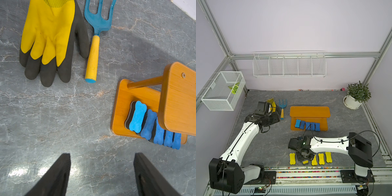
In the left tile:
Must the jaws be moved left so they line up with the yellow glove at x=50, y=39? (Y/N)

Y

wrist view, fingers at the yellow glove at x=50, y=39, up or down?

up

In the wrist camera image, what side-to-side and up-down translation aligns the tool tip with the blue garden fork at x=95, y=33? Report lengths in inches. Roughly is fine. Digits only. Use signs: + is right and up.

0, 4

